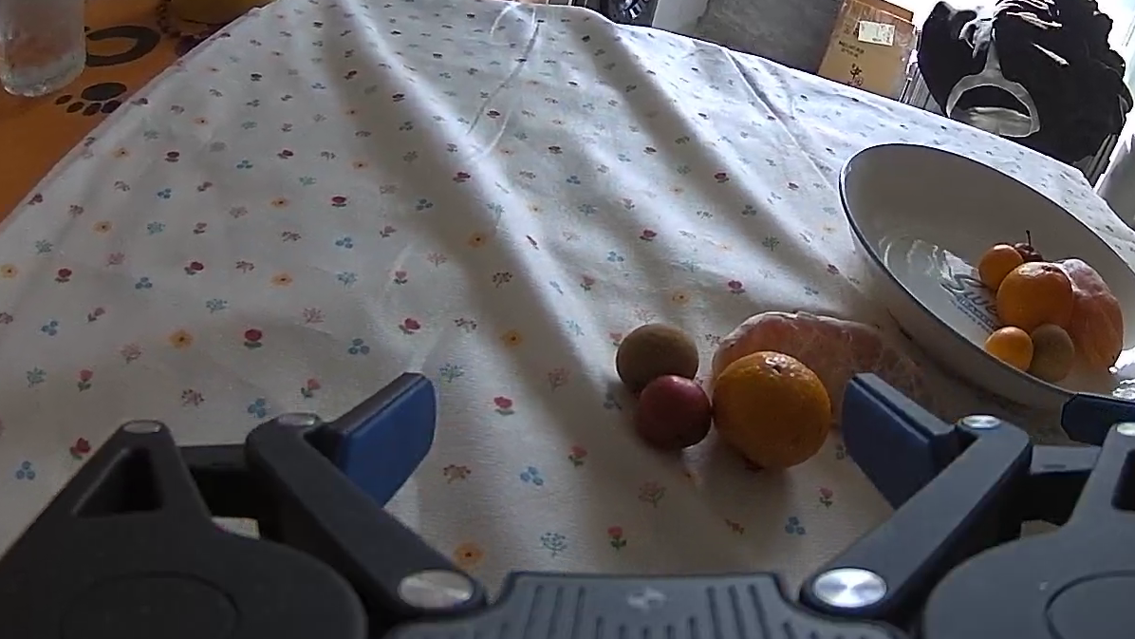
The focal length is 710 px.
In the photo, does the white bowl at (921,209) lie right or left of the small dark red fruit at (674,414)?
Right
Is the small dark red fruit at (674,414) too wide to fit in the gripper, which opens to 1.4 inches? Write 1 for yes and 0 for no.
0
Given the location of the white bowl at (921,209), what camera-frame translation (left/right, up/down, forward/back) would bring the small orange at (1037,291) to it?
1.3 inches to the left, 1.6 inches up, 3.0 inches forward
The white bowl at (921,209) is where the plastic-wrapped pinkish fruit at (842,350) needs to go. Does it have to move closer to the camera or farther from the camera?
Farther
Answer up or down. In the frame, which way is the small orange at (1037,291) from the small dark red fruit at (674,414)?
Up
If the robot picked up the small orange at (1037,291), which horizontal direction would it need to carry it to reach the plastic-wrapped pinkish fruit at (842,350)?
Left
